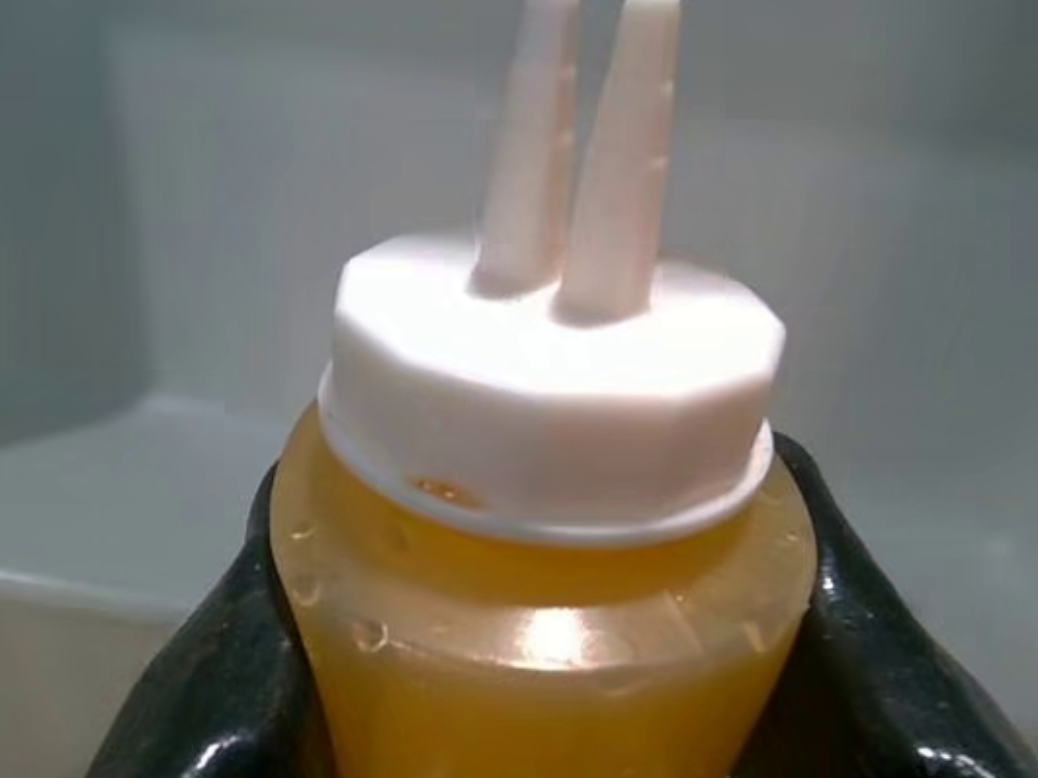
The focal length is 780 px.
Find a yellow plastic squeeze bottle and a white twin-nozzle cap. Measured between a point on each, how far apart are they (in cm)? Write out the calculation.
Yellow plastic squeeze bottle: pixel (542, 542), depth ≈ 5.6 cm
White twin-nozzle cap: pixel (542, 384), depth ≈ 5.3 cm
Gap in the image plane ≈ 1.1 cm
Depth gap = 5.6 − 5.3 = 0.3 cm
Straight-line distance = √(gap in the image plane² + depth gap²) = √(1.1² + 0.3²) = 1.1 cm
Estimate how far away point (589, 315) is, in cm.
5.9
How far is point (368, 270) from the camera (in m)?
0.064
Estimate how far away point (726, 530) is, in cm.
6.3
